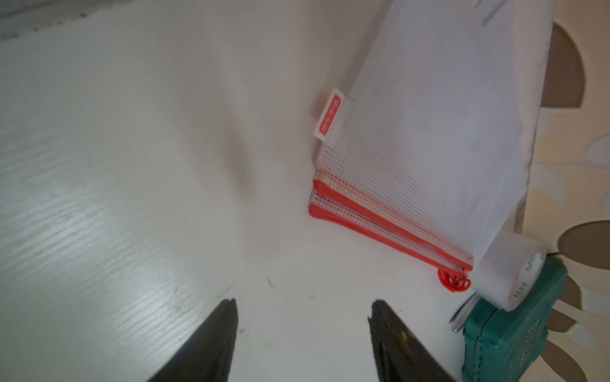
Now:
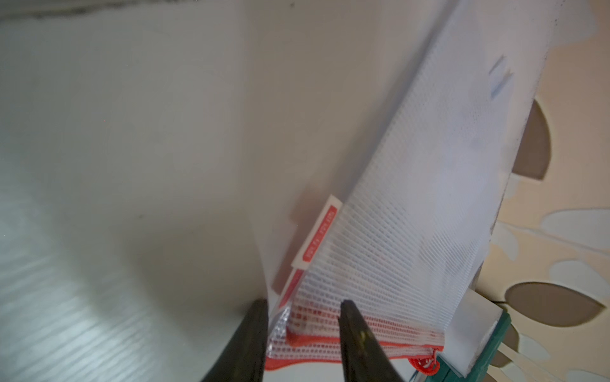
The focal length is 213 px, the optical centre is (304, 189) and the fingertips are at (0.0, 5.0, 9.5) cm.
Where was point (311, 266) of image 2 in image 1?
[326, 140]
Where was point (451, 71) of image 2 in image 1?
out of view
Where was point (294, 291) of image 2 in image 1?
[317, 157]
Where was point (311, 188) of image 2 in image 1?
[324, 91]
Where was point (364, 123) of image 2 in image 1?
[363, 36]
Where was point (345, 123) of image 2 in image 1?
[348, 35]
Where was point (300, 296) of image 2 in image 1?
[321, 161]
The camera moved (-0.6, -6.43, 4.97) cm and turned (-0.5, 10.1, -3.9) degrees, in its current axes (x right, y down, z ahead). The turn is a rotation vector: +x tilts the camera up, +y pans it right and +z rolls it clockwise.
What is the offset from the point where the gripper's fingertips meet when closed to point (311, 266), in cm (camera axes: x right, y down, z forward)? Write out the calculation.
In image 1: (326, 140)
Lens distortion: small, but non-square pixels can throw off triangulation
Depth ≈ 10.3 cm
Right of the camera ≈ 0.4 cm
Down from the camera ≈ 3.5 cm
From the fingertips = (right, down, depth) - fingertips = (0.4, 3.5, 10.3) - (0.0, 5.0, 9.5) = (0.4, -1.5, 0.8) cm
If I closed now, would that point be between the fingertips? maybe
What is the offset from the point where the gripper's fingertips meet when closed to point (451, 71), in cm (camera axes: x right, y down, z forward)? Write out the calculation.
In image 1: out of view, so can't triangulate
Depth ≈ 11.1 cm
Right of the camera ≈ 7.7 cm
Down from the camera ≈ -5.8 cm
From the fingertips = (right, down, depth) - fingertips = (7.7, -5.8, 11.1) - (0.0, 5.0, 9.5) = (7.7, -10.8, 1.6) cm
If I closed now, would that point be between the fingertips? no
